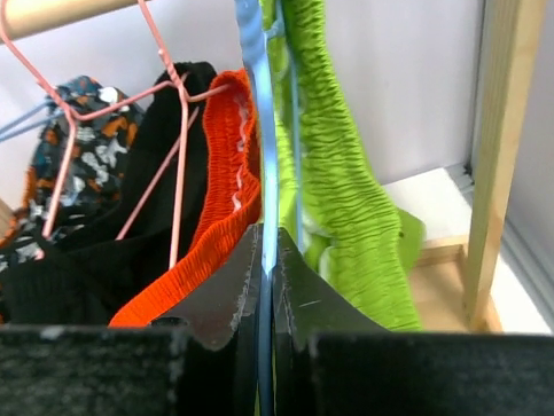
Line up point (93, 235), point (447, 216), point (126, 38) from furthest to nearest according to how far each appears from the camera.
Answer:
1. point (447, 216)
2. point (126, 38)
3. point (93, 235)

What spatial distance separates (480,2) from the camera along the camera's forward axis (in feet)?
2.16

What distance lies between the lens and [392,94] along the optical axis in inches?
28.56

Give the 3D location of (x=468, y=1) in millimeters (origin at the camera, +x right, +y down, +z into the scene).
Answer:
(268, -289, 654)

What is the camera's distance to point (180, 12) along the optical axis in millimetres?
569

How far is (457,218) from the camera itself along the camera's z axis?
823mm

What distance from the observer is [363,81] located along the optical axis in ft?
2.29

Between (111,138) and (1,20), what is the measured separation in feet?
0.73

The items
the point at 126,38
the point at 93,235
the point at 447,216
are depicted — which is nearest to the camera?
the point at 93,235

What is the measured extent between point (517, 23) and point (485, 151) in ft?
0.42

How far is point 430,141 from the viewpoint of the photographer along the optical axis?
31.64 inches

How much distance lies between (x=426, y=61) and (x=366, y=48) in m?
0.10

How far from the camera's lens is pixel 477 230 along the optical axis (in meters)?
0.50

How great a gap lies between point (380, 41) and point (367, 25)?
0.03m

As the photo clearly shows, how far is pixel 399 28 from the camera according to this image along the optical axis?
656mm

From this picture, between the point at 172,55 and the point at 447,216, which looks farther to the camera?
the point at 447,216

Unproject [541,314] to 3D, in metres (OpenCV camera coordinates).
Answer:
(0.401, 0.162, 0.695)

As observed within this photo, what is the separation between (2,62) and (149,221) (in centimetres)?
31.1

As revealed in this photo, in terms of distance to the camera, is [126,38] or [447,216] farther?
[447,216]

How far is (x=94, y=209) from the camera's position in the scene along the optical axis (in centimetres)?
48.4

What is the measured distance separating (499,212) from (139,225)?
34.7cm

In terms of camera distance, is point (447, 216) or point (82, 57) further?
point (447, 216)

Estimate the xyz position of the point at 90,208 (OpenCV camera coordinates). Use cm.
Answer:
(-20.0, 0.0, 48.1)
